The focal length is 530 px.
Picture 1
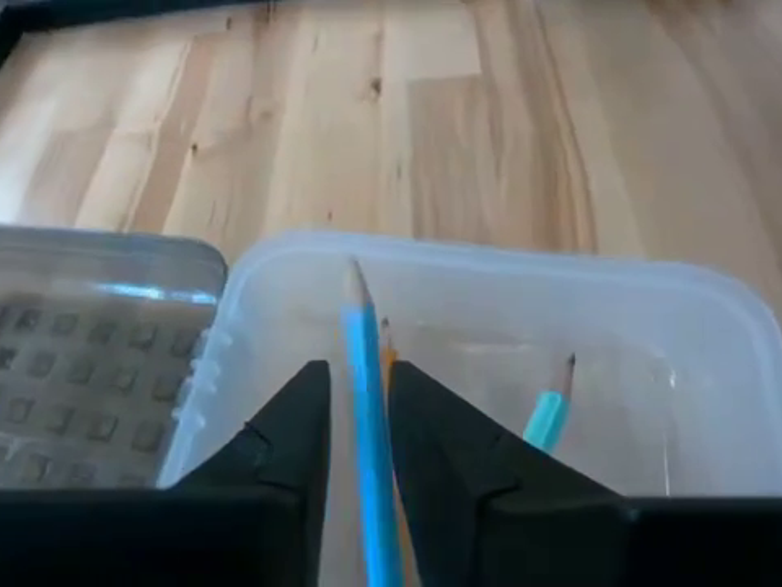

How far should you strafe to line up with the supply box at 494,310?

4.6 cm to the right

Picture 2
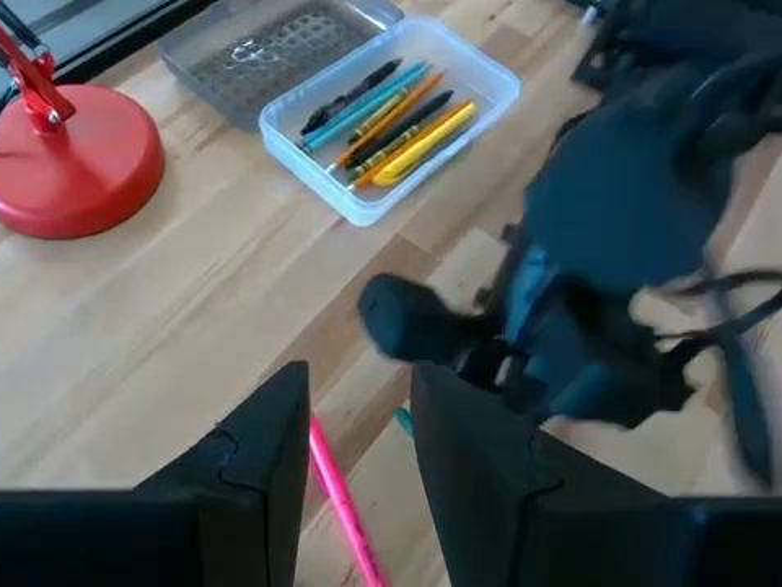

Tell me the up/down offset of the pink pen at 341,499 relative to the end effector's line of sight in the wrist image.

17.2 cm down

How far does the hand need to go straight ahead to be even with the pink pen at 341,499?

about 16.6 cm

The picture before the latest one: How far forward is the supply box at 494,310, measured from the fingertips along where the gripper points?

about 6.0 cm

